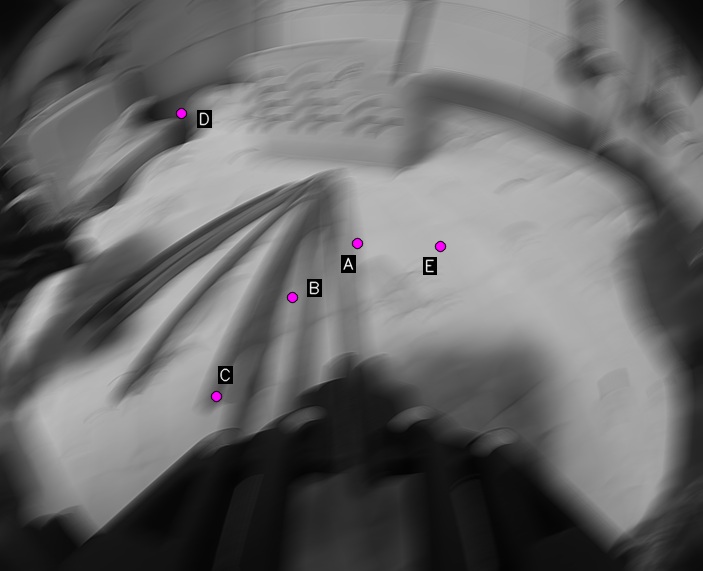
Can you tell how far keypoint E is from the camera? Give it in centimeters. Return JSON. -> {"estimate_cm": 18.8}
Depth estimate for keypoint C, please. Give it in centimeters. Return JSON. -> {"estimate_cm": 11.4}
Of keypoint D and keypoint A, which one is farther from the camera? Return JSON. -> {"estimate": "keypoint D"}
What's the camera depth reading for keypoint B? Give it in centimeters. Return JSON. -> {"estimate_cm": 15.8}
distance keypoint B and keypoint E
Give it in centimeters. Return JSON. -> {"estimate_cm": 11.1}
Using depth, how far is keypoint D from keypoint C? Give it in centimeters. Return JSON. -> {"estimate_cm": 58.6}
